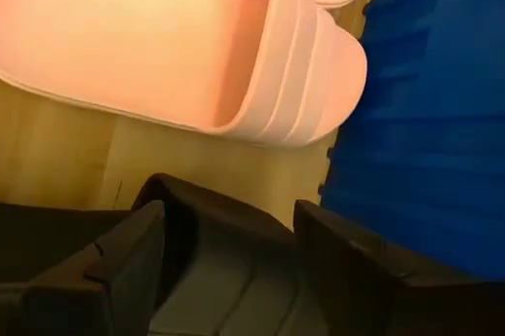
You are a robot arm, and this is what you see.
Query: From the hand camera, give the pink slide at pixel (229,61)'s vertical offset from the gripper centerline. Tell me briefly.
Result: About 0.043 m up.
Query: How far forward, along the gripper's axis, is the pink slide at pixel (229,61) from the tips of the jaws? Tell me briefly.
Result: I'd say 0.104 m.
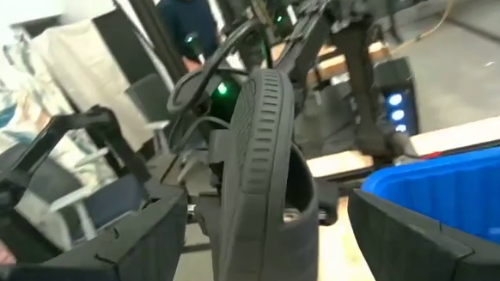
Query: How far forward, along the gripper's axis, is the bin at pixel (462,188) from the tips of the jaws? Tell me briefly.
Result: I'd say 0.258 m.
